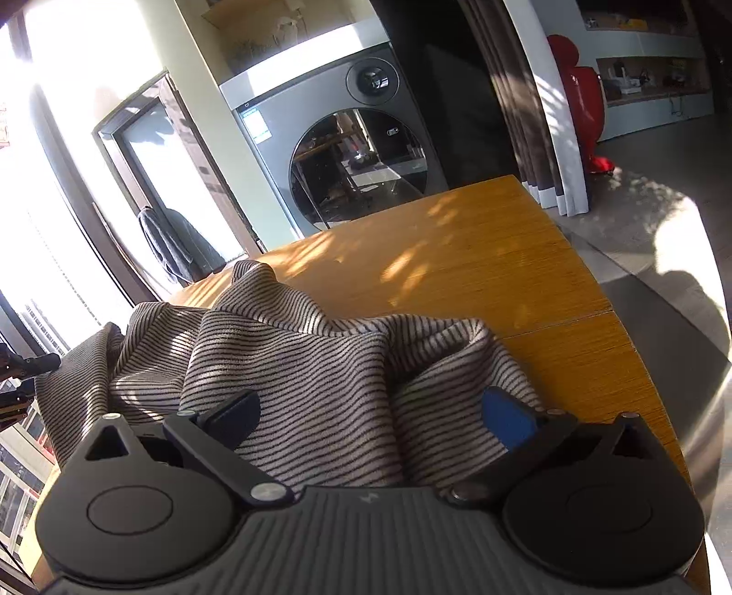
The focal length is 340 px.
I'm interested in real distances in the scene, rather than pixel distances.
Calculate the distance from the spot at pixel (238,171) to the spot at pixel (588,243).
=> 1.315 meters
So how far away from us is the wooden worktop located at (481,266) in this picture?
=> 0.252 meters
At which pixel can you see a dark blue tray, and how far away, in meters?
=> There isn't a dark blue tray in this view.
